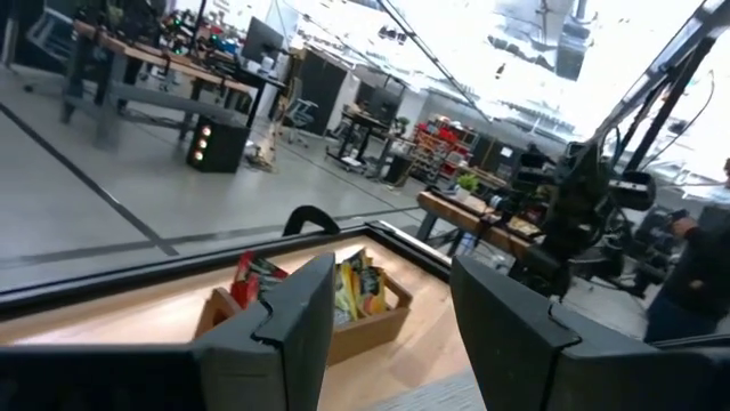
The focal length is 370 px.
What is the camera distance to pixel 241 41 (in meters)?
3.680

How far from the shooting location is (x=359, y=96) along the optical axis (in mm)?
5137

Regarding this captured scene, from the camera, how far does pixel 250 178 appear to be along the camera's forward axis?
151.41 inches

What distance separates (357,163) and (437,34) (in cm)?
202.7

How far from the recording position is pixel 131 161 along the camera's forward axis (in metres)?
2.987

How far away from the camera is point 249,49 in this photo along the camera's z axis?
3759 mm

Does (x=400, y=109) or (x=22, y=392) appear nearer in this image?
(x=22, y=392)

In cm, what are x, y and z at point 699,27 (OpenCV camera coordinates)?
(199.4, -108.5, 220.0)

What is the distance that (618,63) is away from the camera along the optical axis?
4007 mm

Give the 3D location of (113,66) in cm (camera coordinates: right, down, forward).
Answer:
(-217.5, -121.6, 313.0)

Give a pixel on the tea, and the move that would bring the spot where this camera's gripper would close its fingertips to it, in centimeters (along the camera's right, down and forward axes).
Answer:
(356,284), offset (-2.3, 6.8, 31.7)

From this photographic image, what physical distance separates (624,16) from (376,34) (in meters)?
2.789

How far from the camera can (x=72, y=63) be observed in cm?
327.3

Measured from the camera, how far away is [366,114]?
16.889 ft

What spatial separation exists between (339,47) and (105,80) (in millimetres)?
2848

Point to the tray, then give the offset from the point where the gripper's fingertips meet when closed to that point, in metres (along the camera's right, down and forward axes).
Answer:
[367, 331], offset (-0.010, 0.118, 0.304)

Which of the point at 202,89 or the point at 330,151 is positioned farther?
the point at 330,151

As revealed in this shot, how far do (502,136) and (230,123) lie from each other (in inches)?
132.18

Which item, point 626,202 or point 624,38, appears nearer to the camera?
point 626,202
